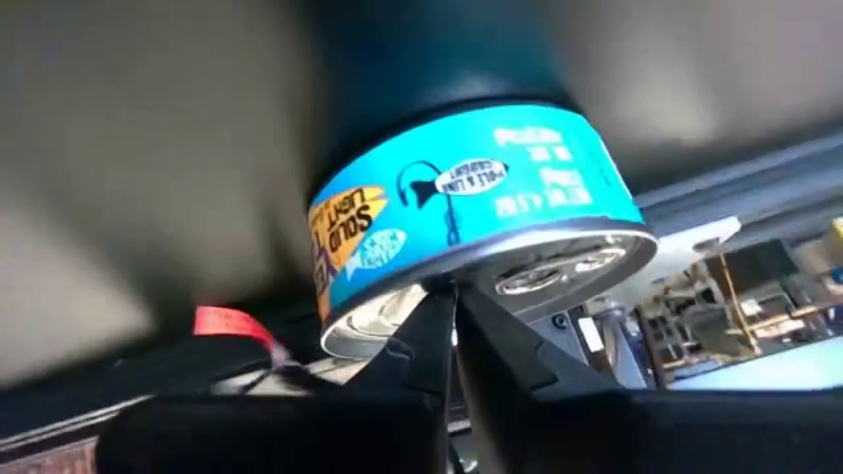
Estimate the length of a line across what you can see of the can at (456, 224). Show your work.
Actual size ~ 7.7 cm
Endpoints: (313, 256), (626, 188)
Apparent size = sqrt((626 - 313)**2 + (256 - 188)**2) = 320 px
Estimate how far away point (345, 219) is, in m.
0.097
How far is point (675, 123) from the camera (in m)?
0.119
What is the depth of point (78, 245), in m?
0.098
